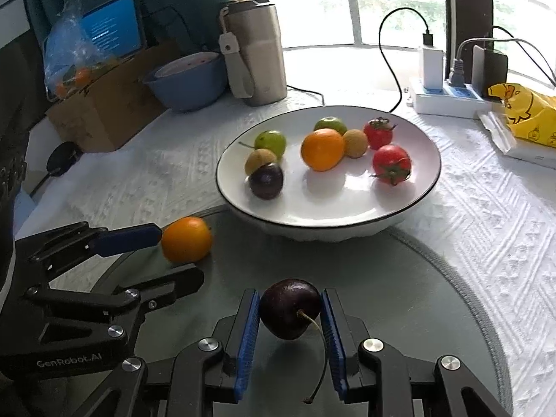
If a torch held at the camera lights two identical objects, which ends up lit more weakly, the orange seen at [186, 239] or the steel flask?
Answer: the steel flask
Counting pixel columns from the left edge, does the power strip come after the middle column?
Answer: yes
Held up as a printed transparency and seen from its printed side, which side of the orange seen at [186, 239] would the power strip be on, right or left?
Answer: right
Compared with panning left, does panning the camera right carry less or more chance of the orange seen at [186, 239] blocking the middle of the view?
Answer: less
